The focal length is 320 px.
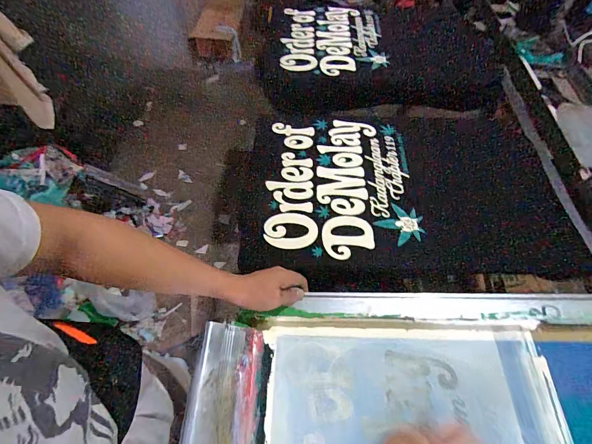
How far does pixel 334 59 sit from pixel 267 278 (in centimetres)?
75.6

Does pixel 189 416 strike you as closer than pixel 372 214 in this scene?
Yes

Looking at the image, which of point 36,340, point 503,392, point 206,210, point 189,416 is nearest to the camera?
point 36,340

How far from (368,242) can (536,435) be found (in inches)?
14.19

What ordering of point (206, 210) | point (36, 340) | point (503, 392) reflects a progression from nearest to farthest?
point (36, 340), point (503, 392), point (206, 210)

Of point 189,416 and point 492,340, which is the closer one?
point 189,416

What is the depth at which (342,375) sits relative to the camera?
0.49 metres

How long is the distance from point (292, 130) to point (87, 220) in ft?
1.66

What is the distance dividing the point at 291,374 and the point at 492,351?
1.000 feet

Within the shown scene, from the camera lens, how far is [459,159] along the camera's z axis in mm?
713

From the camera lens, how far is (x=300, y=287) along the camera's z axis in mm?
530

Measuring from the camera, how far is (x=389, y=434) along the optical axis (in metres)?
0.43

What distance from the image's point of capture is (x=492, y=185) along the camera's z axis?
69.0 centimetres

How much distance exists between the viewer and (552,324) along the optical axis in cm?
48.9

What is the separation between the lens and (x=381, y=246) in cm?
62.0

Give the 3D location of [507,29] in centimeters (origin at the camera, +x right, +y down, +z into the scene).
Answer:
(68.2, -62.2, 101.5)

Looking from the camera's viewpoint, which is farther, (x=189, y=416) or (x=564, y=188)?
(x=564, y=188)

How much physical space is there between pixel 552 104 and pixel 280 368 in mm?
954

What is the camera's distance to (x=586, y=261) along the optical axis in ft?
2.04

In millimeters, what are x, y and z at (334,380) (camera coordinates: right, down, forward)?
(58, 237, 488)

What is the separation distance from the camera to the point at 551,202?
0.67 metres

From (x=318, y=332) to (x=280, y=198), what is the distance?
28.3cm

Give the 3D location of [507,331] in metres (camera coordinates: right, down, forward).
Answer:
(0.328, 0.169, 0.498)
